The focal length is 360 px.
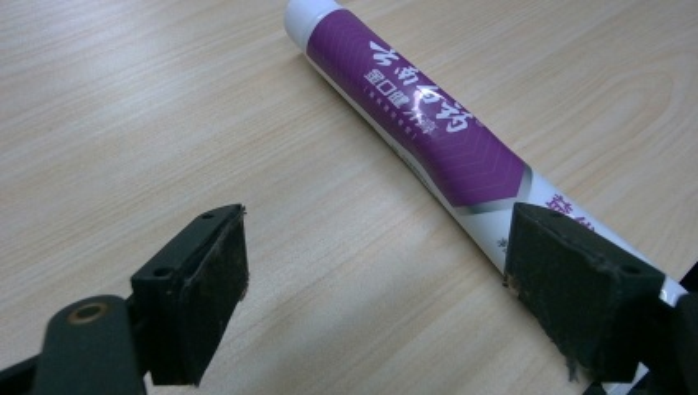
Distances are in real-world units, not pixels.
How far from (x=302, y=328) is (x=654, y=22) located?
27.2 cm

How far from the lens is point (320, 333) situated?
121 millimetres

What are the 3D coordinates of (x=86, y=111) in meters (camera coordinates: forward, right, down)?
(0.166, -0.123, -0.041)

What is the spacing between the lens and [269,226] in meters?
0.14

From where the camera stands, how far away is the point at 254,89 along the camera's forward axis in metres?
0.18

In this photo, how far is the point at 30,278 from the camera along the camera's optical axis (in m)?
0.13

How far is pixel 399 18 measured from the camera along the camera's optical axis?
211 mm

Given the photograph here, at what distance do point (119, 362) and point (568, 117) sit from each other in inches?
7.83

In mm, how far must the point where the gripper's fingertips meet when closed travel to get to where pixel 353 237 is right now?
28

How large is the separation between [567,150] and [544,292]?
112 mm

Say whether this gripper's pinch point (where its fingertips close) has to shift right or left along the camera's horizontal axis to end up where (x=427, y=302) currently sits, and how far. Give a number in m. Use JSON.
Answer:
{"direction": "right", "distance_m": 0.018}

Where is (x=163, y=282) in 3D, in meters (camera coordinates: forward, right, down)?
(0.062, -0.032, 0.015)

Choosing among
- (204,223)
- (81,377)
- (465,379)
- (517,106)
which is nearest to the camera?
(81,377)

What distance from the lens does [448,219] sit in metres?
0.14

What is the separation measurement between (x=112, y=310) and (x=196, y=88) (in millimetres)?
141

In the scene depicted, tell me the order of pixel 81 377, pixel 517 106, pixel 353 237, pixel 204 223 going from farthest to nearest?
1. pixel 517 106
2. pixel 353 237
3. pixel 204 223
4. pixel 81 377

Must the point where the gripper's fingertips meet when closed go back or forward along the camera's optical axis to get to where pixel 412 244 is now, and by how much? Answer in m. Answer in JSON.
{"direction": "forward", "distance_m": 0.025}

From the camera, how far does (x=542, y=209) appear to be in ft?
0.28

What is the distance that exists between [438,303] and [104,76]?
0.623ft

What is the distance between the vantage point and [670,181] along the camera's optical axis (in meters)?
0.16

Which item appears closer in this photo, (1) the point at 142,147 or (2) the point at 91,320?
(2) the point at 91,320

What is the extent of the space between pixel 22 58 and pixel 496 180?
0.771ft

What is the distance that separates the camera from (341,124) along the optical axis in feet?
0.55

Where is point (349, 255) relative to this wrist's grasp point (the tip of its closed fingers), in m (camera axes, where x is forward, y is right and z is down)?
(0.022, -0.009, 0.015)

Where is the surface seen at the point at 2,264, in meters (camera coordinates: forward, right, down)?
(0.128, -0.125, 0.024)

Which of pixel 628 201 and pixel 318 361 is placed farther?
pixel 628 201
